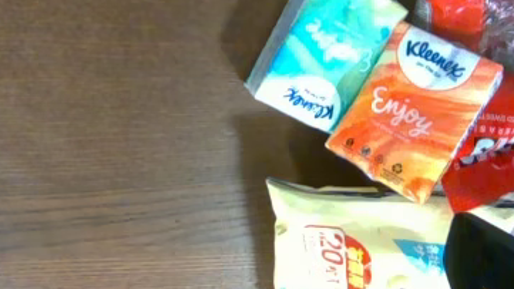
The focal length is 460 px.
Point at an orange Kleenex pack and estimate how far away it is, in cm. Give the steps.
Location: (399, 134)
Opposite edges: (374, 177), (453, 46)
Apparent size = sqrt((453 - 374)**2 + (177 - 46)**2) = 153 px
True size ~ 7.2 cm
Distance = focal length * true size / apparent size = 460 * 7.2 / 153 = 21.6 cm
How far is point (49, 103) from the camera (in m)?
0.24
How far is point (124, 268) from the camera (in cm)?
26.6
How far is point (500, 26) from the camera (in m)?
0.22
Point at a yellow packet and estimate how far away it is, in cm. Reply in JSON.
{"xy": [360, 282], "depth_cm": 23.6}
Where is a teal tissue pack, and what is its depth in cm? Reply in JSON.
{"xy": [339, 19], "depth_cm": 22.5}
